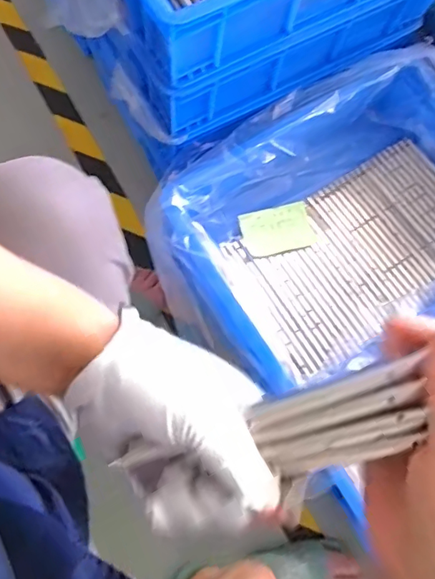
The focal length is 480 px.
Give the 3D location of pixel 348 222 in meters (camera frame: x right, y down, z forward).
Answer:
(0.184, -0.100, 0.700)

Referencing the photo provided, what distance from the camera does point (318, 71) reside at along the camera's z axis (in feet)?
2.054

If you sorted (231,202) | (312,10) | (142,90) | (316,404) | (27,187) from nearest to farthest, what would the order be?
1. (316,404)
2. (27,187)
3. (312,10)
4. (142,90)
5. (231,202)

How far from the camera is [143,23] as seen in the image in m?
0.469

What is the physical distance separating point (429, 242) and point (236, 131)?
30.2 cm

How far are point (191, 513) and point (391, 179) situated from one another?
23.27 inches

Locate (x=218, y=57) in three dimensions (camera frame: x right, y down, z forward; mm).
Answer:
(2, -247, 486)

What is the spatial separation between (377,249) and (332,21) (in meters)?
0.306

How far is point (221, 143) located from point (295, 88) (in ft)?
0.423

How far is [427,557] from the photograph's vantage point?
22.8cm

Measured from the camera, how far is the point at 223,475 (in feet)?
0.744

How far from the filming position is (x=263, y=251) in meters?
0.676

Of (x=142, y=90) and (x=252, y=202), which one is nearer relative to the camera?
(x=142, y=90)

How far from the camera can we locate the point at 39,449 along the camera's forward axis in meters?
0.387

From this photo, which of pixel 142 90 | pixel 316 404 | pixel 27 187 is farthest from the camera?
pixel 142 90

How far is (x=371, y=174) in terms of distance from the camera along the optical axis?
0.707 meters

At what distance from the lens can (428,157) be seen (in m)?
0.713

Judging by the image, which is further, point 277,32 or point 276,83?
point 276,83

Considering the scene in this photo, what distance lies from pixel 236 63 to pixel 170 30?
0.412 ft

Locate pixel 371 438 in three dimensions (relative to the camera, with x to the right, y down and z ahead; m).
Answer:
(0.069, 0.065, 0.242)

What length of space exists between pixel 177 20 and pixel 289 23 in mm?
161

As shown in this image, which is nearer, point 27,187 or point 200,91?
point 27,187

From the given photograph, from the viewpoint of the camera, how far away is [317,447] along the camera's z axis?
245mm
